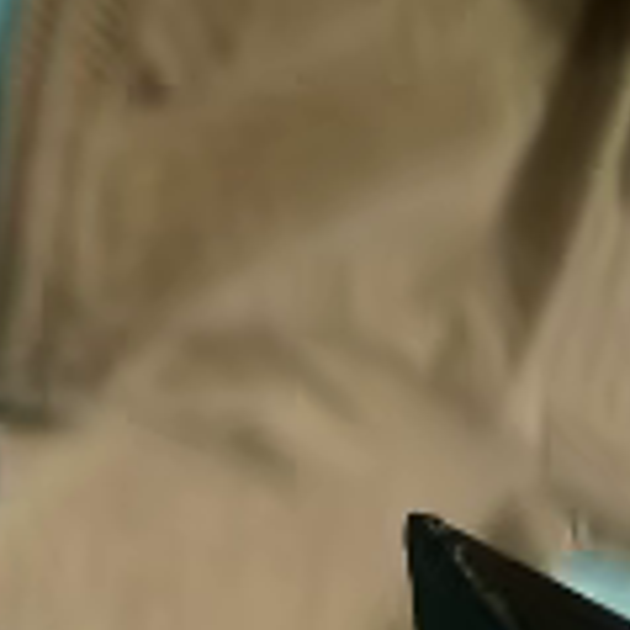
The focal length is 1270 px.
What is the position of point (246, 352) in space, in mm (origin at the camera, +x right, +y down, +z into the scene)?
(-13, 7, 243)

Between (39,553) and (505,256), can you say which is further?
(505,256)

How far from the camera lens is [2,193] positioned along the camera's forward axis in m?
0.19

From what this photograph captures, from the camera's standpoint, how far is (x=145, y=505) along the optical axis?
24.3 centimetres

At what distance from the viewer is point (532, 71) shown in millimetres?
266

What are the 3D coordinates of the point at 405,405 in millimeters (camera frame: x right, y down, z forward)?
(20, 20, 291)

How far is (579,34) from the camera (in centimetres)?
27.0

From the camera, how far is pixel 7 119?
18.0cm

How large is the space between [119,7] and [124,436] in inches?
3.18

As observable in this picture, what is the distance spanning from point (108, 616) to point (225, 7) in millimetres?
123

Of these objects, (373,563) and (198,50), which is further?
(373,563)

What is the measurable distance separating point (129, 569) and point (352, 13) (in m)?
0.11

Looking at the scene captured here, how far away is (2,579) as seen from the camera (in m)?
0.23

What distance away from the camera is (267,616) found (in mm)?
291

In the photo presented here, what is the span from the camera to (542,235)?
0.975 feet

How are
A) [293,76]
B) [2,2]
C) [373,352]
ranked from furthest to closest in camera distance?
[373,352] > [293,76] > [2,2]

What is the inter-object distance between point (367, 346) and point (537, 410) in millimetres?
82

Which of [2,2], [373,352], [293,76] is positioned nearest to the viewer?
[2,2]

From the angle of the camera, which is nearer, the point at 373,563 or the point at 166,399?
the point at 166,399

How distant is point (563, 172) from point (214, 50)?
0.11m

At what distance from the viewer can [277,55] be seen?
0.700ft

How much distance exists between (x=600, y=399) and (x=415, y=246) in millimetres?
115

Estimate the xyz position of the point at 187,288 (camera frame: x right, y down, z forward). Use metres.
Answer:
(-0.022, -0.005, 0.224)
